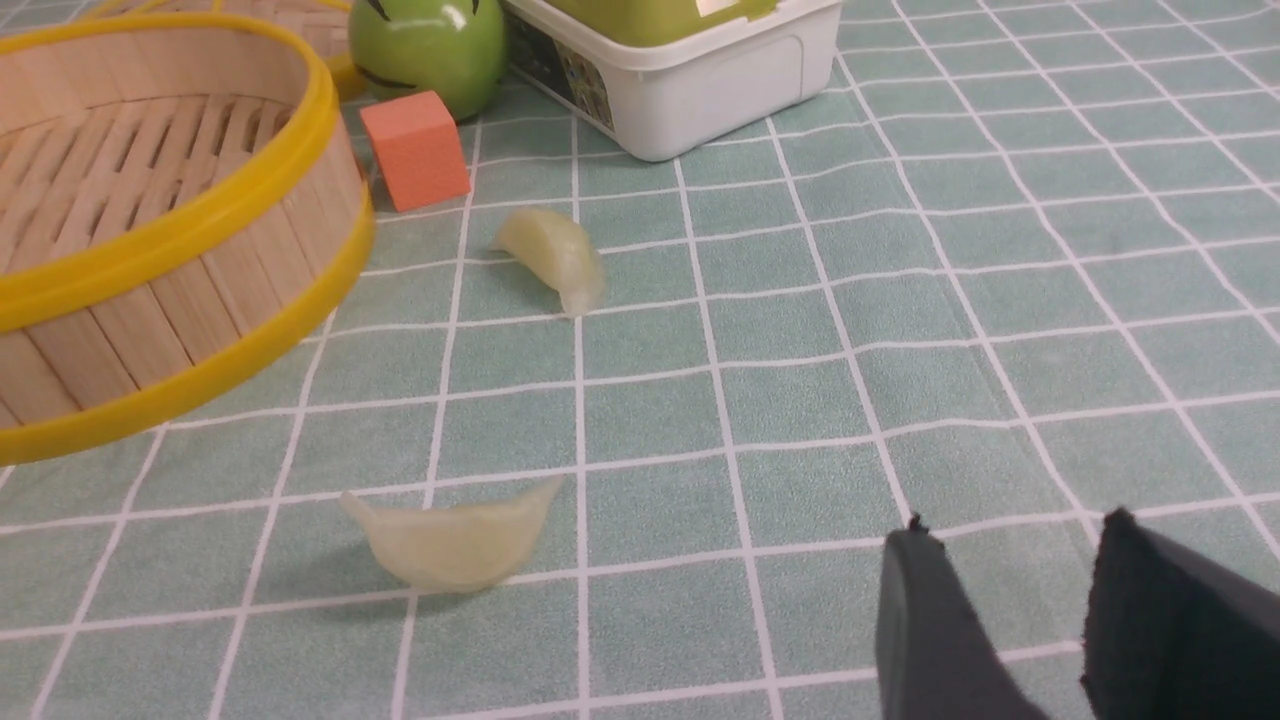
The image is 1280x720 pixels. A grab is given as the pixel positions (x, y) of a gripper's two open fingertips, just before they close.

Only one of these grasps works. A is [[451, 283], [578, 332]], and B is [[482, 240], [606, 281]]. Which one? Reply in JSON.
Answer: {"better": "B", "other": "misses"}

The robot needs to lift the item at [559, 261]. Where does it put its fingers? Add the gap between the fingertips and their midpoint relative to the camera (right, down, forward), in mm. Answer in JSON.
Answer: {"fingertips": [[501, 282], [595, 234]], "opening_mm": 47, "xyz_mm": [-44, -48, 368]}

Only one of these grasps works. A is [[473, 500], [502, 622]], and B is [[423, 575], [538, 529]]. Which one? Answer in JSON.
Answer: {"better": "A", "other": "too_narrow"}

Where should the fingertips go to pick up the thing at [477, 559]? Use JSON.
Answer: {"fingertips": [[326, 618], [621, 492]]}

